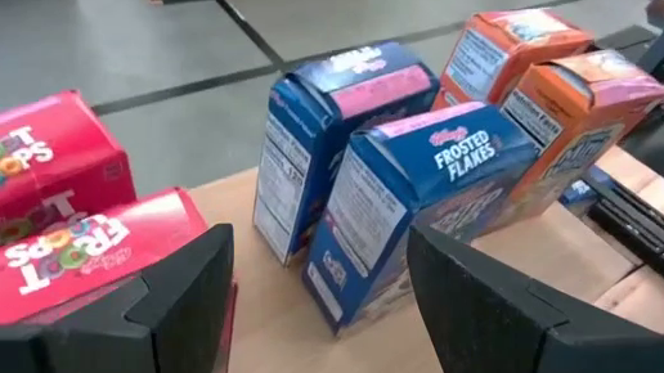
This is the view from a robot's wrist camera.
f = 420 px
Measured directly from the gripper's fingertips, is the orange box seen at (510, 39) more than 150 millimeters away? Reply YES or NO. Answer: YES
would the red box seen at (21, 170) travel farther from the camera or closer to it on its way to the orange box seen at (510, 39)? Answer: farther
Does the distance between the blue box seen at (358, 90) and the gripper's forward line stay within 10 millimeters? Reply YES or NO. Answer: NO
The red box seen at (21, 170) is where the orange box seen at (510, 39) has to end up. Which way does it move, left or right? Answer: left
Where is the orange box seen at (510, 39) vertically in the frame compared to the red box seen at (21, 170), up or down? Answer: up
